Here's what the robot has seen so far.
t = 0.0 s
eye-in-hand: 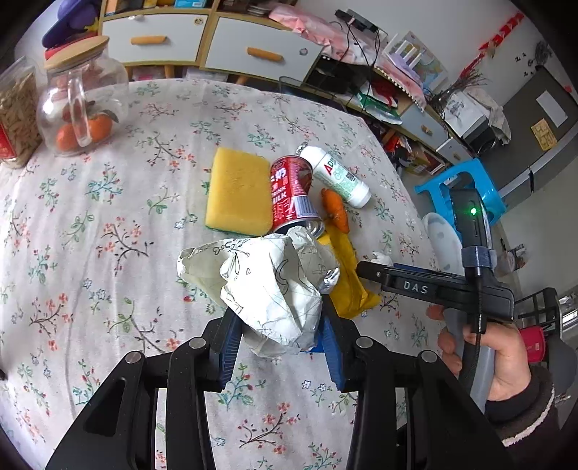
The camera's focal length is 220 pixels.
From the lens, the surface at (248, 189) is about 19.9 cm away.
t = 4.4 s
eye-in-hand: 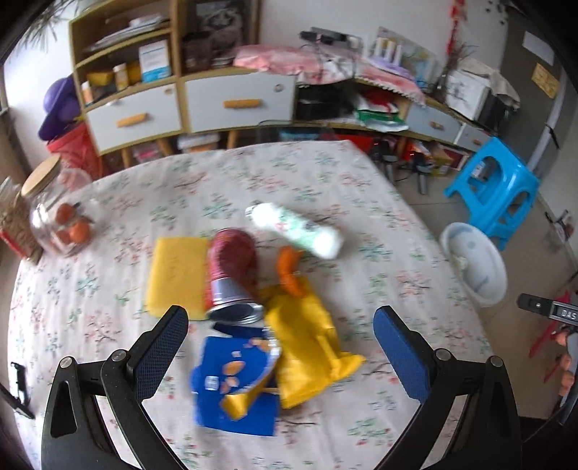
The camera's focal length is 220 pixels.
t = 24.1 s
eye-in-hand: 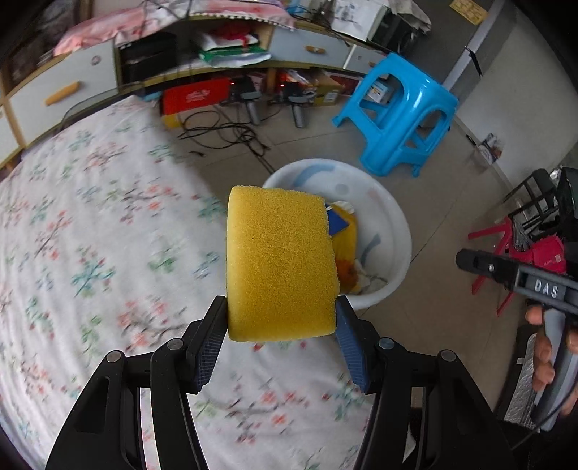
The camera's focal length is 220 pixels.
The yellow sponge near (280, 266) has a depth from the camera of 11.1 cm.
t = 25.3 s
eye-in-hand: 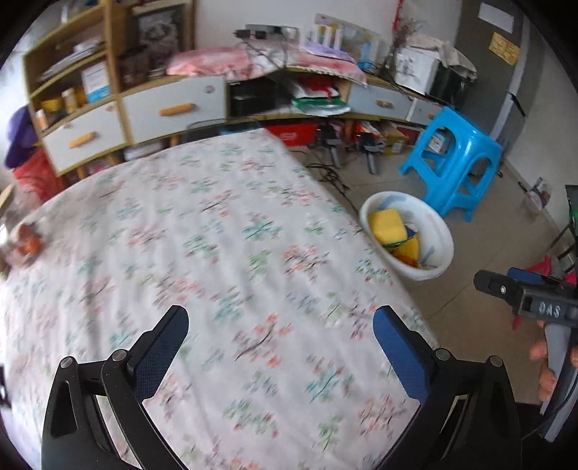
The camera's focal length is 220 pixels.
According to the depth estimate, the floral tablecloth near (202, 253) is 25.6 cm from the camera.
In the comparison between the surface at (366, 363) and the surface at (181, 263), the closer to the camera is the surface at (366, 363).
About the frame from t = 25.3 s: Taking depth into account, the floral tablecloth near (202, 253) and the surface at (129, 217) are 14.5 cm apart.
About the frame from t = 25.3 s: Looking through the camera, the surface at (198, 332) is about 20.1 cm away.
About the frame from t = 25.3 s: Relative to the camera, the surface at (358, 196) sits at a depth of 82.2 cm.
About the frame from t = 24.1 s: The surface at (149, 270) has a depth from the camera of 14.9 cm.
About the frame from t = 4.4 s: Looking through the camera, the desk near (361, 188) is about 34.4 cm away.
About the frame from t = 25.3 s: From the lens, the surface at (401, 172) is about 98.9 cm away.
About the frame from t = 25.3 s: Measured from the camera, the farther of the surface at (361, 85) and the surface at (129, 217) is the surface at (361, 85).
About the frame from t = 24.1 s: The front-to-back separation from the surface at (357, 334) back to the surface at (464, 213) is 85.9 cm.
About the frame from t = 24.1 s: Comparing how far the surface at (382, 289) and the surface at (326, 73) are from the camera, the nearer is the surface at (382, 289).
